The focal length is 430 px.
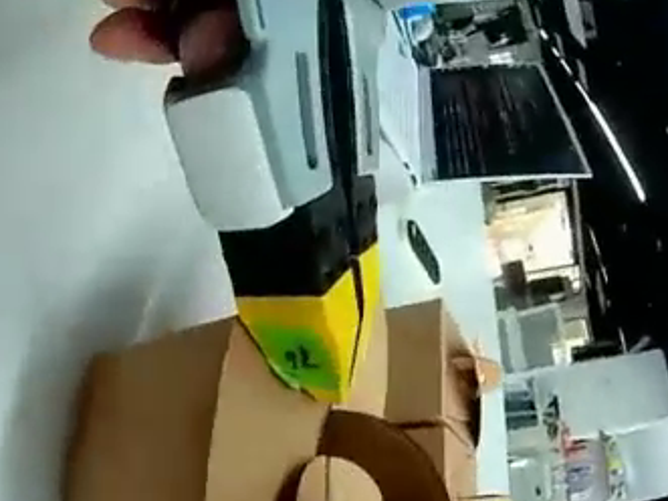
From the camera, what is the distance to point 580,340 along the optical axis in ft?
14.889

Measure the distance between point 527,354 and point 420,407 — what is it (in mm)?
2558

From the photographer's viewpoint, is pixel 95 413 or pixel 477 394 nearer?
pixel 95 413

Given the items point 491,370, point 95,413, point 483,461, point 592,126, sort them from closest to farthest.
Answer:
point 95,413 → point 491,370 → point 483,461 → point 592,126

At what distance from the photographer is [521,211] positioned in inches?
194.07

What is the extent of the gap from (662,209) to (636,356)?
5.874ft

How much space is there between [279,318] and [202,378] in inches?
1.05

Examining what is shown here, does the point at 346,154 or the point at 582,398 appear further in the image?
the point at 582,398

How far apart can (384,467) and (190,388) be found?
0.225 feet

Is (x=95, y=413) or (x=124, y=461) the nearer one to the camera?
(x=124, y=461)

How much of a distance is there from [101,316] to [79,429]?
45mm

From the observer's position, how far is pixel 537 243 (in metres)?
4.811

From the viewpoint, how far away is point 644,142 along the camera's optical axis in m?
3.508

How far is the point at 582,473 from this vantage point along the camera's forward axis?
2877 mm

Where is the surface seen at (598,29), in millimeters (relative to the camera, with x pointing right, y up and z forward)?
(2851, 2768, 3797)

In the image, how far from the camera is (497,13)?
15.391ft

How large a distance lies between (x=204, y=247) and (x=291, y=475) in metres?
0.138

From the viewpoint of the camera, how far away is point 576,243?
15.261 ft

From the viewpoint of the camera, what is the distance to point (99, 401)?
5.12 inches

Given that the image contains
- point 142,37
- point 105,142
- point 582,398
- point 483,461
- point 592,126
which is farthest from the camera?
point 592,126

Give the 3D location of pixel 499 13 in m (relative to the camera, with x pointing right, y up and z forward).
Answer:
(1.953, 3.230, 4.689)

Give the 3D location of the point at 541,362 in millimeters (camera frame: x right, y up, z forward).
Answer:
(1319, -699, 2408)

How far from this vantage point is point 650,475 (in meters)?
2.625
